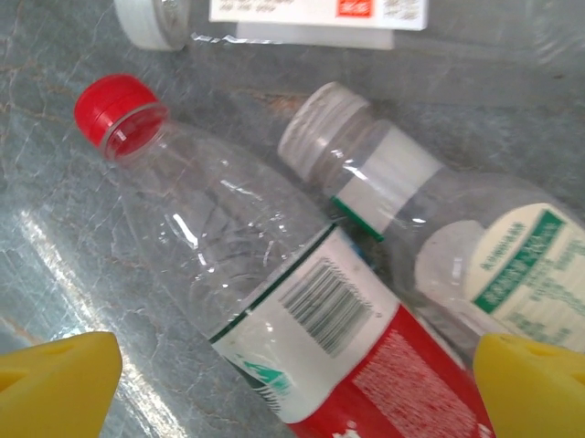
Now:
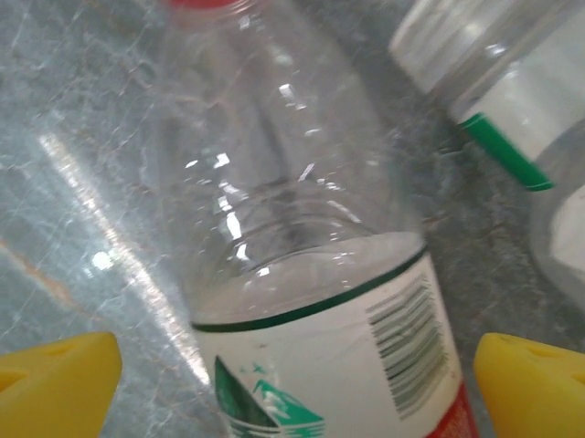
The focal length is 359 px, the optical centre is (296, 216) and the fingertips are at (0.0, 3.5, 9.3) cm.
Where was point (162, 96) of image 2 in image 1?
[126, 191]
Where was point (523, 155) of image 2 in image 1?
[369, 224]
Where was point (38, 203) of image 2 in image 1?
[29, 276]
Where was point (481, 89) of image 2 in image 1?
[333, 179]
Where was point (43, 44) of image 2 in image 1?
[39, 158]
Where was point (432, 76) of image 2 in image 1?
[305, 170]
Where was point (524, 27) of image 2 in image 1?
[350, 141]
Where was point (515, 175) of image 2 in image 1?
[372, 235]
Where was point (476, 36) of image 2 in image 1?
[324, 146]
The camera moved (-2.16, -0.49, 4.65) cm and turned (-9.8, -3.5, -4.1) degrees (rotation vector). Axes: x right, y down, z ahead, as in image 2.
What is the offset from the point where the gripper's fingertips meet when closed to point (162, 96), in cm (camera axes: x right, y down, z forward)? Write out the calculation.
Match in image 1: (126, 191)
Lens distortion: small
Without the rotation = (126, 191) rotated by (9.8, 3.5, 4.1) degrees = (152, 118)
Shift in y = 118 - 96 = 22 px
Pixels from centre = 118 - 216 = -98 px
Depth = (focal length * move down - pixels from centre * move ahead) / shift = (359 * (-0.49) - (-98) * 4.65) / 22 = (-175.91 - (-455.7)) / 22 = 279.79 / 22 = 12.7 cm
Right of the camera = (x - centre x) * depth / focal length = (162 - 296) * 12.7 / 359 = -4.7 cm
Down from the camera = (y - centre y) * depth / focal length = (96 - 216) * 12.7 / 359 = -4.2 cm
From the fingertips = (right, down, depth) - fingertips = (-4.7, -4.2, 12.7) - (0.0, 3.5, 9.3) = (-4.7, -7.7, 3.4) cm
Would closing now pinch that exact spot? no
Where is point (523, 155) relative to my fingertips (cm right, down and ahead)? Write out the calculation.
Match in image 1: (369, 224)
Lens distortion: small
Without the rotation = (369, 224) rotated by (9.8, 3.5, 4.1) degrees = (394, 168)
Shift in x = 394 - 523 = -129 px
Pixels from centre = 394 - 296 = 98 px
Depth = (focal length * move right - pixels from centre * move ahead) / shift = (359 * (-2.16) - 98 * 4.65) / (-129) = (-775.44 - 455.7) / (-129) = -1231.14 / (-129) = 9.5 cm
Right of the camera = (x - centre x) * depth / focal length = (523 - 296) * 9.5 / 359 = 6.0 cm
Down from the camera = (y - centre y) * depth / focal length = (155 - 216) * 9.5 / 359 = -1.6 cm
From the fingertips = (right, down, depth) - fingertips = (6.0, -1.6, 9.5) - (0.0, 3.5, 9.3) = (6.0, -5.1, 0.2) cm
Would closing now pinch that exact spot? no
